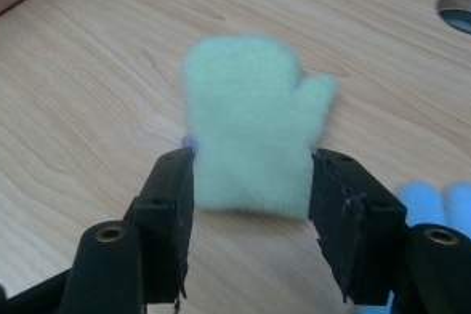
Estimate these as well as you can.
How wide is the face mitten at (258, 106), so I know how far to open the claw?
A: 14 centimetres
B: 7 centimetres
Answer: B
